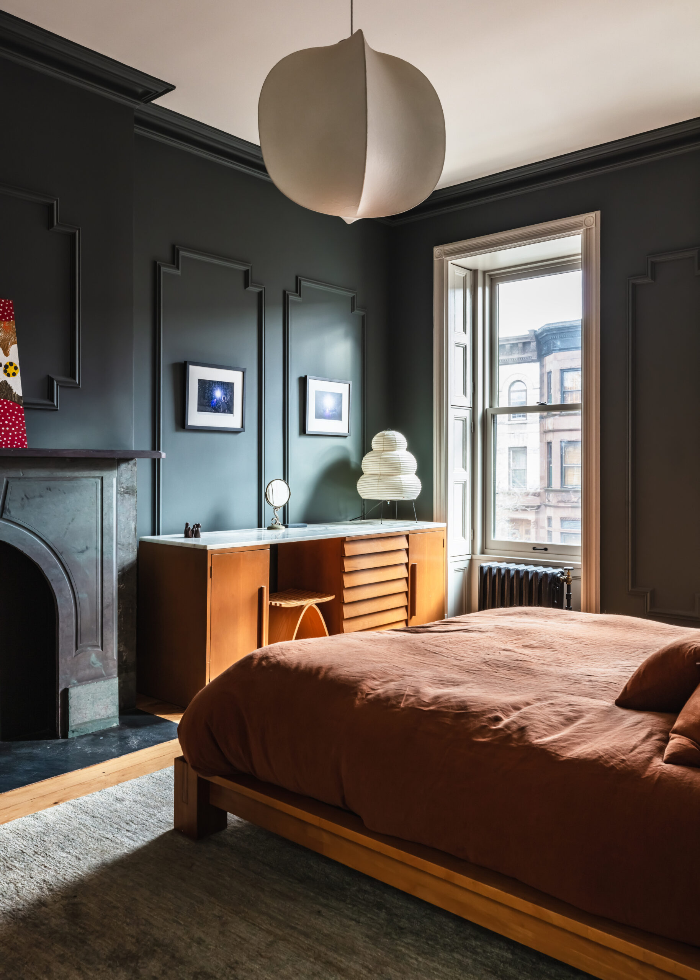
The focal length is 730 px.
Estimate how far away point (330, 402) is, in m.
4.629
